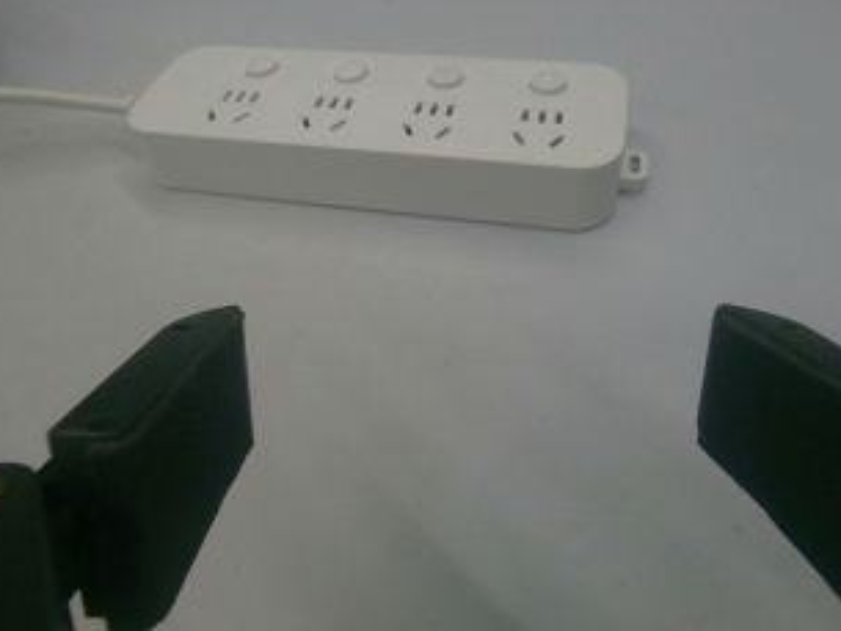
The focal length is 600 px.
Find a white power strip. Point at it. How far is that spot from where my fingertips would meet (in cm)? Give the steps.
Where the fingertips would meet: pixel (457, 334), depth ≈ 11.2 cm
White power strip: pixel (426, 136), depth ≈ 22.6 cm
Ahead = object depth - fingertip depth = 22.6 - 11.2 = 11.4 cm
Right of the fingertips ≈ -0.3 cm
Down from the fingertips ≈ -6.8 cm
Distance = √(ahead² + right² + down²) = √(11.4² + (-0.3)² + (-6.8)²) = 13.3 cm
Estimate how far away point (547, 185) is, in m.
0.22
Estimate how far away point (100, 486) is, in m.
0.06
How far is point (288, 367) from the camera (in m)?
0.20
